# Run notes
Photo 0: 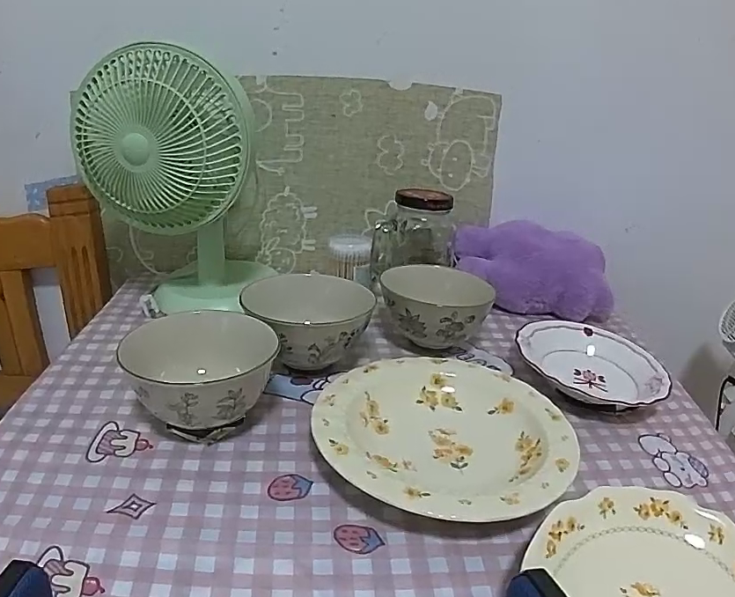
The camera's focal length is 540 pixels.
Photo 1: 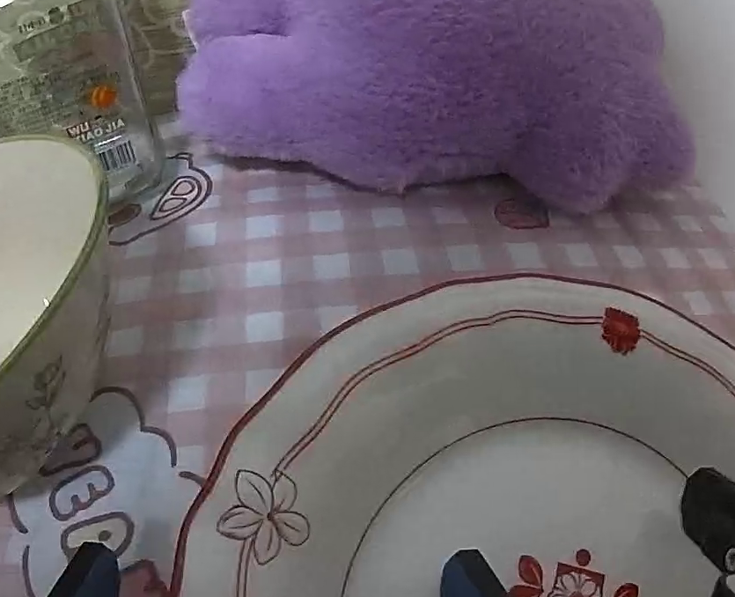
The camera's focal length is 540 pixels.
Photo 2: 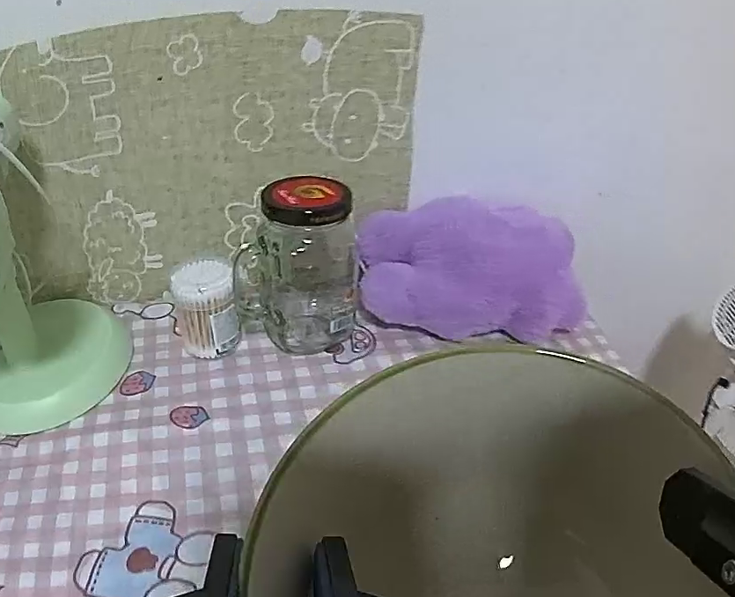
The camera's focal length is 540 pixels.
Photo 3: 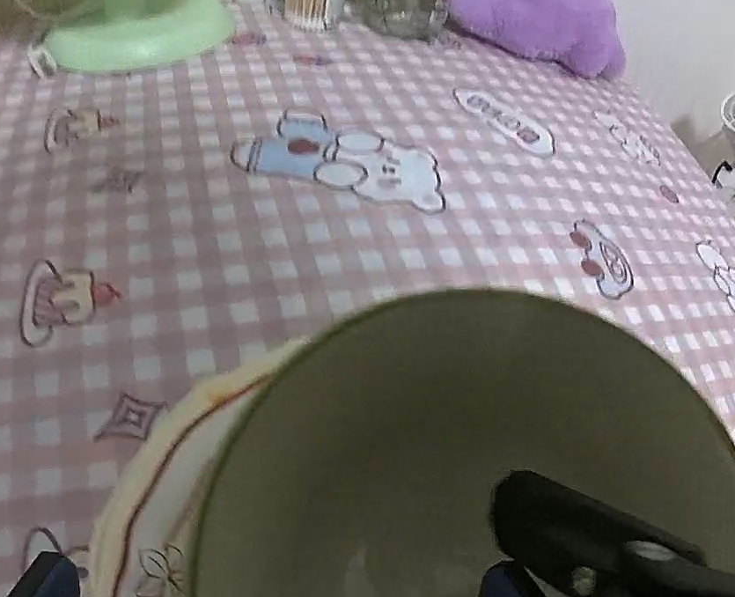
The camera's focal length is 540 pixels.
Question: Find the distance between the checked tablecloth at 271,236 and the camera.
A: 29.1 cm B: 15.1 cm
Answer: A

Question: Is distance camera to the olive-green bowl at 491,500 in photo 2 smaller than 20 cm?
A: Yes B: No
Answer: A

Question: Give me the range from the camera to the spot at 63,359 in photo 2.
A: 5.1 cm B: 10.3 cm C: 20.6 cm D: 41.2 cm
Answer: D

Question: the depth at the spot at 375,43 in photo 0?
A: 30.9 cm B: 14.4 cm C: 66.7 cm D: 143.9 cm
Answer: C

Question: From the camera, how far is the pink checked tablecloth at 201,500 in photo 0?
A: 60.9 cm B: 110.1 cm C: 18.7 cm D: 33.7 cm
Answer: D

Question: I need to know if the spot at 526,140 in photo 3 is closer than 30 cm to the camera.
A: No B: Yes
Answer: A

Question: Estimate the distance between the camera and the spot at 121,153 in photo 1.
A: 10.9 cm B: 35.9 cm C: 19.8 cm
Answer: C

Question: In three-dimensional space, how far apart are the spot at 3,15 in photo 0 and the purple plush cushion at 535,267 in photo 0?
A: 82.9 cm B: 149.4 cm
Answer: A

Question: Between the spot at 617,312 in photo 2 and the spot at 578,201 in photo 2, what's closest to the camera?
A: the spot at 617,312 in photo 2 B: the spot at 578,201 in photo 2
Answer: B

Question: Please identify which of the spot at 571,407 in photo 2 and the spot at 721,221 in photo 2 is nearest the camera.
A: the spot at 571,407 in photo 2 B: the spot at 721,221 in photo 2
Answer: A

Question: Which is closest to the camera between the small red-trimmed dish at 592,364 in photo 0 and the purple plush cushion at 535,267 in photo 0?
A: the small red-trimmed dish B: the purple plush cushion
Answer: A

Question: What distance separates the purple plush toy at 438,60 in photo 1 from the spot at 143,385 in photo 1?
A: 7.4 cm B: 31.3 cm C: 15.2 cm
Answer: C

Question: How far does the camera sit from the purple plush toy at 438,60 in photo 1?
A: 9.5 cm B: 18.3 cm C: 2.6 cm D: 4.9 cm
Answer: B

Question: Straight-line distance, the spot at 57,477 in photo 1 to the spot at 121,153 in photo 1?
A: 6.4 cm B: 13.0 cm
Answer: B

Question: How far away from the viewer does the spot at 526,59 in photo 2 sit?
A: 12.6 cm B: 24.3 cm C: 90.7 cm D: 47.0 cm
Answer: D

